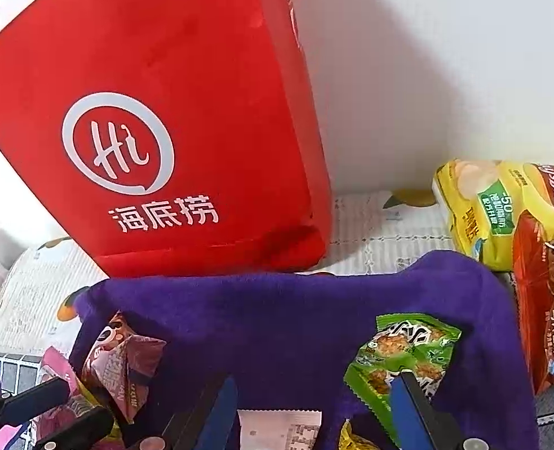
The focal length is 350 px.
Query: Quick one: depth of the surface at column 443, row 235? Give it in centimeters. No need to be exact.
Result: 29 centimeters from the camera.
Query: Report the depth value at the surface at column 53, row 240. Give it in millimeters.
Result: Approximately 447 millimeters.
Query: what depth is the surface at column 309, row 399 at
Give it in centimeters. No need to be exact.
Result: Roughly 21 centimeters from the viewpoint.
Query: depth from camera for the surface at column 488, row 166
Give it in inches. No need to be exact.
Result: Looks like 10 inches.
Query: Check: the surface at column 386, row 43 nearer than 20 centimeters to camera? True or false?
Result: false
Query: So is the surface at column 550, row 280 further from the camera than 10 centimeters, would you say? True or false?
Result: true
